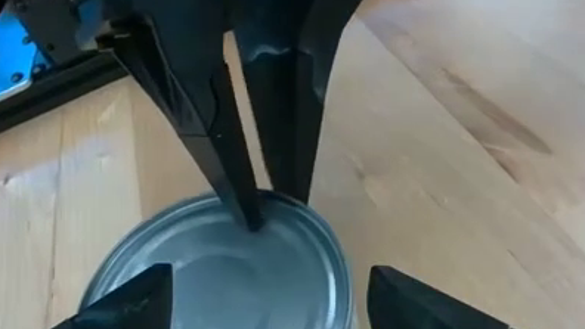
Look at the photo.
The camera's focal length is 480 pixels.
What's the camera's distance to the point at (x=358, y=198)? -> 18.3 cm
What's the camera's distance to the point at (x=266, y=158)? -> 17.7 cm
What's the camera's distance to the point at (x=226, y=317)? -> 14.1 cm
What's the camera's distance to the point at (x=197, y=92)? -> 13.6 cm
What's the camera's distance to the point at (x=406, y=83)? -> 22.2 cm
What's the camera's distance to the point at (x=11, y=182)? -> 24.9 cm
